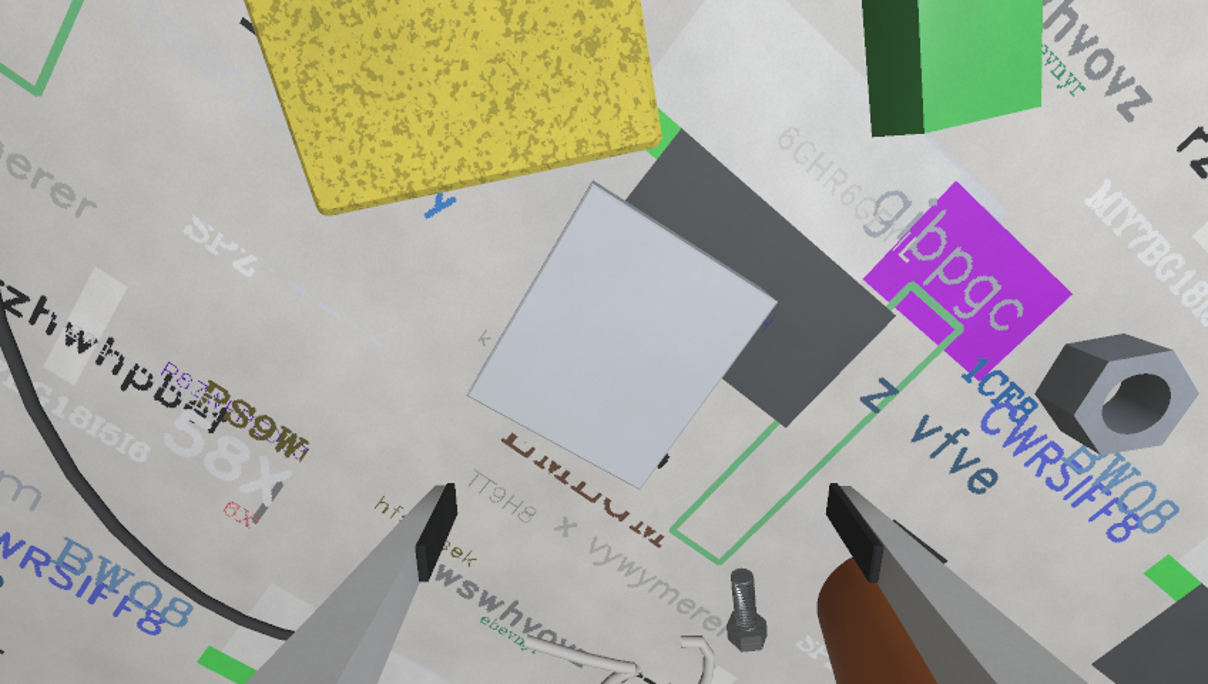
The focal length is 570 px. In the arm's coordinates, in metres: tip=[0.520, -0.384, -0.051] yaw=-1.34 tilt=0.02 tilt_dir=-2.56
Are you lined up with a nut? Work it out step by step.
Nut: at (1131, 405)
Going straight down, the gripper lands at: (633, 429)
Error right in the image ≈ 0.195 m
Error up in the image ≈ 0.003 m
Image right, in the arm's axes = (cos(yaw), sin(yaw)) = (cos(-1.34), sin(-1.34)) = (0.229, -0.973)
Image up, in the arm's axes = (-sin(yaw), cos(yaw)) = (0.973, 0.229)
Move = error right * image right + error up * image up = 0.195 * (0.229, -0.973) + 0.003 * (0.973, 0.229) = (0.048, -0.189) m
Goal = tip + move = (0.520, -0.384) + (0.048, -0.189) = (0.568, -0.573) m
Distance to move = sqrt(0.048^2 + (-0.189)^2) = 0.195 m
Lined up (within 0.02 m)? 0.195 >= 0.02, so no
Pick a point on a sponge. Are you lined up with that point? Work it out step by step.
Sponge: at (453, 90)
Going straight down, the gripper lands at: (633, 429)
Error right in the image ≈ -0.053 m
Error up in the image ≈ 0.112 m
Image right, in the arm's axes = (cos(yaw), sin(yaw)) = (cos(-1.34), sin(-1.34)) = (0.229, -0.973)
Image up, in the arm's axes = (-sin(yaw), cos(yaw)) = (0.973, 0.229)
Move = error right * image right + error up * image up = -0.053 * (0.229, -0.973) + 0.112 * (0.973, 0.229) = (0.097, 0.077) m
Goal = tip + move = (0.520, -0.384) + (0.097, 0.077) = (0.617, -0.307) m
Distance to move = sqrt(0.097^2 + 0.077^2) = 0.124 m
Lined up (within 0.02 m)? 0.124 >= 0.02, so no
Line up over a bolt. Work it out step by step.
Bolt: at (744, 614)
Going straight down, the gripper lands at: (633, 429)
Error right in the image ≈ 0.051 m
Error up in the image ≈ -0.096 m
Image right, in the arm's axes = (cos(yaw), sin(yaw)) = (cos(-1.34), sin(-1.34)) = (0.229, -0.973)
Image up, in the arm's axes = (-sin(yaw), cos(yaw)) = (0.973, 0.229)
Move = error right * image right + error up * image up = 0.051 * (0.229, -0.973) + (-0.096) * (0.973, 0.229) = (-0.082, -0.072) m
Goal = tip + move = (0.520, -0.384) + (-0.082, -0.072) = (0.438, -0.456) m
Distance to move = sqrt((-0.082)^2 + (-0.072)^2) = 0.109 m
Lined up before the move (within 0.02 m)? 0.109 >= 0.02, so no
